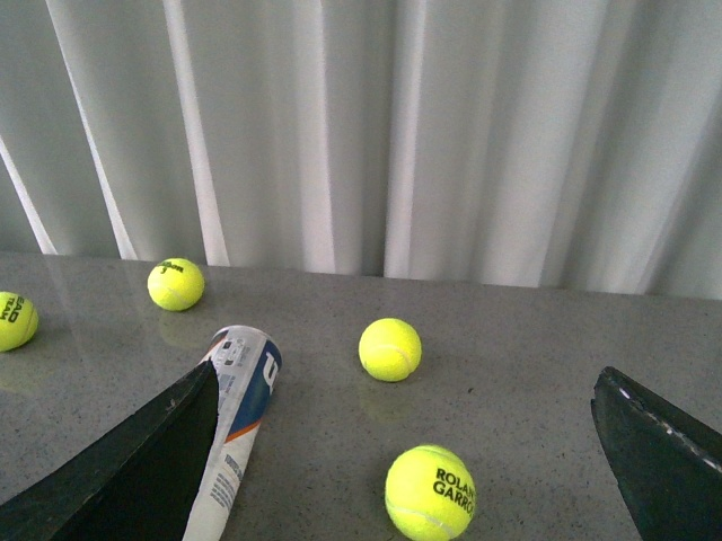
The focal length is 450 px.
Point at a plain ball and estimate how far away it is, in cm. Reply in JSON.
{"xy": [389, 348], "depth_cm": 45.5}
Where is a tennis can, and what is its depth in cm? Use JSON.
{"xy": [235, 428], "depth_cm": 36.4}
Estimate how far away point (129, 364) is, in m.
0.500
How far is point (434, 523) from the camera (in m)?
0.298
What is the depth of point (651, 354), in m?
0.538
